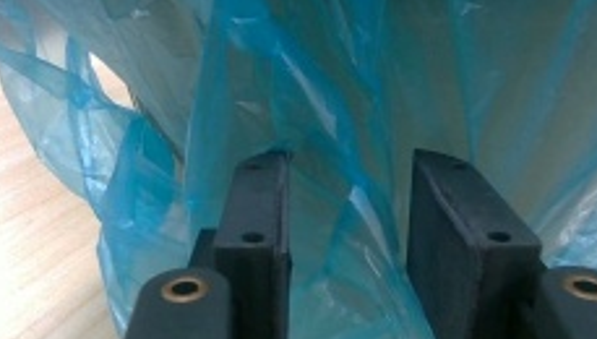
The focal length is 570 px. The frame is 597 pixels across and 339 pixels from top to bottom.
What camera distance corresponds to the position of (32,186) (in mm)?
313

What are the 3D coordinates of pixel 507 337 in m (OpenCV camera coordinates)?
(0.029, 0.023, 0.077)

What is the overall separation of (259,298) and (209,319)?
1.3 cm

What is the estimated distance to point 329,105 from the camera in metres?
0.10

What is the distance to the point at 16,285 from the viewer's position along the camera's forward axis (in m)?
0.26

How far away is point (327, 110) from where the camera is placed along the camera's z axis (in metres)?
0.10

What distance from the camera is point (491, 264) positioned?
0.234 feet

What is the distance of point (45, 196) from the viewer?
307 millimetres

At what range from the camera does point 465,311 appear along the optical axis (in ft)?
0.26

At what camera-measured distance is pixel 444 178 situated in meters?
0.09

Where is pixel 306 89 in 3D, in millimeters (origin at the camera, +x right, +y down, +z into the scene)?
(1, -13, 96)

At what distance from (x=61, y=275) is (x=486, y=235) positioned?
24.1 cm

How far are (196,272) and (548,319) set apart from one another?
1.66 inches

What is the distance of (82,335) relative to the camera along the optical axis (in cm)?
24.5

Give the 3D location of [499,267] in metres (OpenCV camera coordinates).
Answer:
(0.025, 0.012, 0.071)
